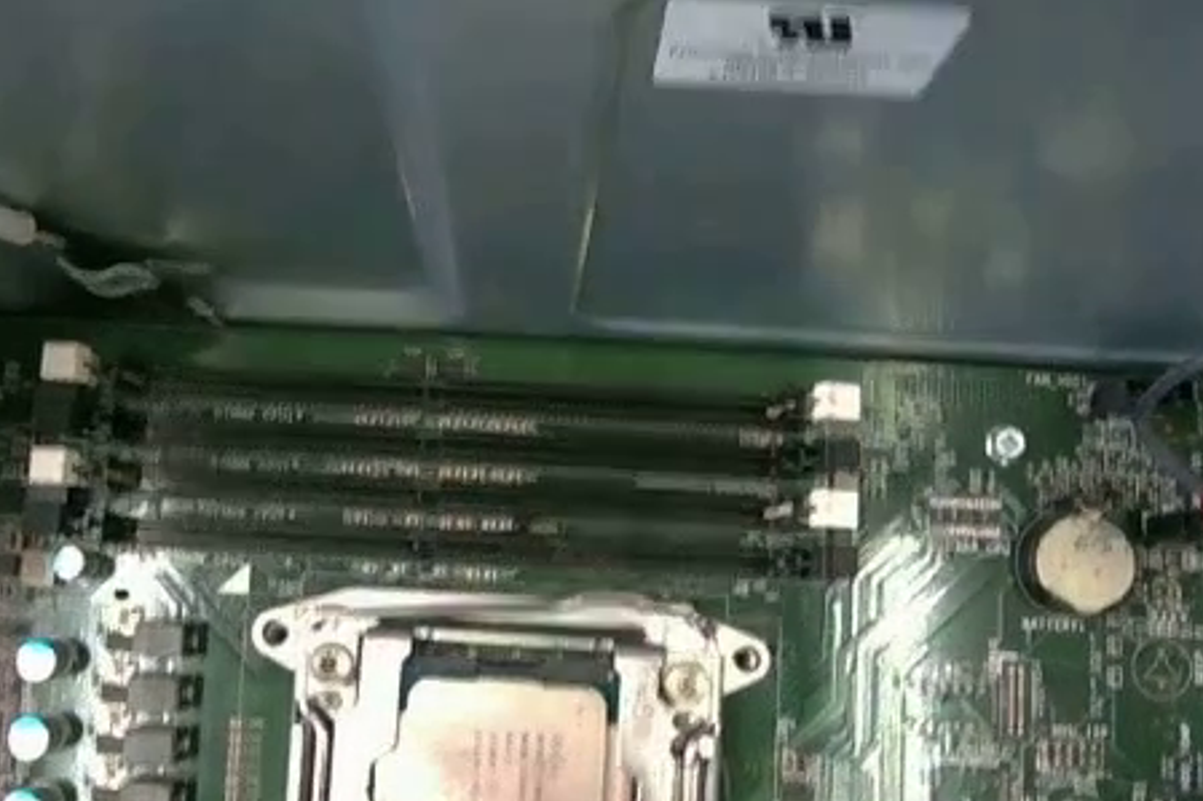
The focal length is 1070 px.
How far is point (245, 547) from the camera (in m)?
0.21
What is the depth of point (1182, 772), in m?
0.21
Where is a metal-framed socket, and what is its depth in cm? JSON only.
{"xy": [312, 751], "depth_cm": 20.6}
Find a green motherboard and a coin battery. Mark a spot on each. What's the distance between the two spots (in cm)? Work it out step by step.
Green motherboard: at (957, 751), depth ~ 21.2 cm
Coin battery: at (1075, 561), depth ~ 21.1 cm
Offset in the image plane ~ 4.5 cm
Depth offset = 21.2 - 21.1 = 0.1 cm
Total distance = sqrt(offset in the image plane**2 + depth offset**2) = sqrt(4.5**2 + 0.1**2) = 4.5 cm
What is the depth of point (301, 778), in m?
0.20
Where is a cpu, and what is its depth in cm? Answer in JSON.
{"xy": [494, 783], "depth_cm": 20.3}
